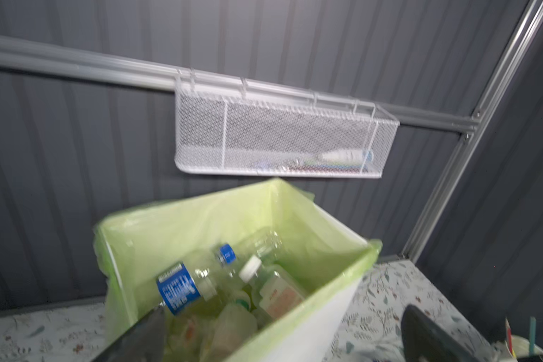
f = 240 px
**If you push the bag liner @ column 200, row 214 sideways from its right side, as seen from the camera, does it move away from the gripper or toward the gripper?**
Away from the gripper

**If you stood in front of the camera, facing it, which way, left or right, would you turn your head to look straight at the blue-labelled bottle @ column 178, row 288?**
Right

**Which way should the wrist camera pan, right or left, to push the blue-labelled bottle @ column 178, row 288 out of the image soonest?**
Right

